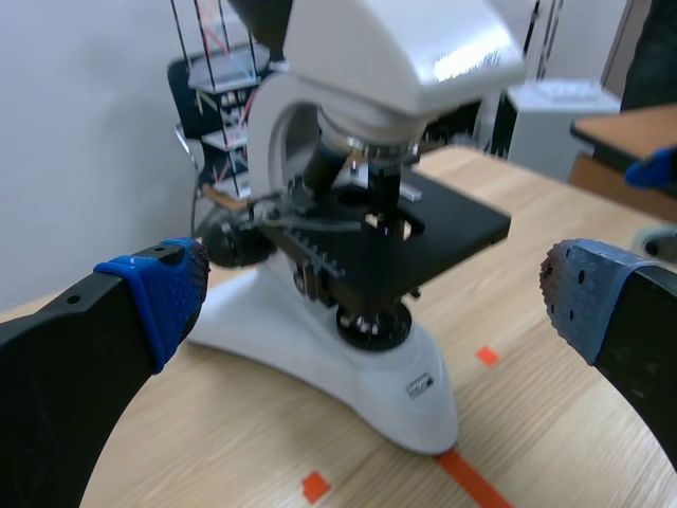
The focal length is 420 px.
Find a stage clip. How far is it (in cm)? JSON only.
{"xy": [321, 225], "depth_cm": 28.1}
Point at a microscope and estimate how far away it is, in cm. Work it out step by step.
Pixel: (349, 350)
Opposite edges: (250, 176), (502, 239)
Size in pixels = √((502 − 250)² + (239 − 176)²) = 260 px
Physical size ≈ 21.0 cm
Distance from the camera = focal length × physical size / size in pixels = 420 × 21.0 / 260 = 33.9 cm
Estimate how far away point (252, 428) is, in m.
0.36
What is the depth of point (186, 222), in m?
1.61
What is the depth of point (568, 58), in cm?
244.1
